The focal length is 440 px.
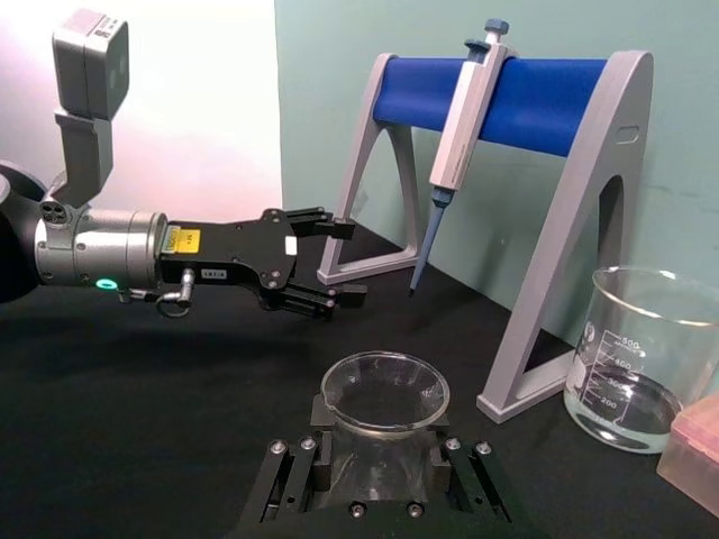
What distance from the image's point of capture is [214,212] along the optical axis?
1.021 m

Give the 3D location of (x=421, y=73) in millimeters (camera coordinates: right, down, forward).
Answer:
(64, -195, 436)

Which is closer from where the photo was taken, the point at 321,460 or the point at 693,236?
the point at 321,460

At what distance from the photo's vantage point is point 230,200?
40.37 inches

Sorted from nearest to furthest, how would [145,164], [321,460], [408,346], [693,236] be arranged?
[321,460]
[693,236]
[408,346]
[145,164]

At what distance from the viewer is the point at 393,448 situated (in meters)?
0.140

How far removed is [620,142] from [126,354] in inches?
17.26

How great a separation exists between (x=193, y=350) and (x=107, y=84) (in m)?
0.263

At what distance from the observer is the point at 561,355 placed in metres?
0.436

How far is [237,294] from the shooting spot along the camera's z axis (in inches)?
20.46

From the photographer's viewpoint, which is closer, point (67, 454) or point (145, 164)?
point (67, 454)

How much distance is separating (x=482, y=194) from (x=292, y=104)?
21.80 inches

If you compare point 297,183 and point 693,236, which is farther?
point 297,183

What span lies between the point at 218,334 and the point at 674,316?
399mm

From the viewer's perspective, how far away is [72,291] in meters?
0.515

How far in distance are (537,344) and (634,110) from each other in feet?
0.808

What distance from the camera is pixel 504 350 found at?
1.128ft

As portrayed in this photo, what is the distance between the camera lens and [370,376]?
16.6cm

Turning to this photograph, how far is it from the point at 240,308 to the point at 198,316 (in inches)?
1.80

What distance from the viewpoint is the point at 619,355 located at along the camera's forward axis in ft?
1.003

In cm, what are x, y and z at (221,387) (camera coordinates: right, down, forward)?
(-11.3, 9.9, 37.0)

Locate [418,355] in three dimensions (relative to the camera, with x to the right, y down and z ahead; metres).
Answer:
(0.060, 0.083, 0.428)

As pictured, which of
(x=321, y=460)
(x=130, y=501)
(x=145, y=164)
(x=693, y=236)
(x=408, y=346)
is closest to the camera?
(x=321, y=460)
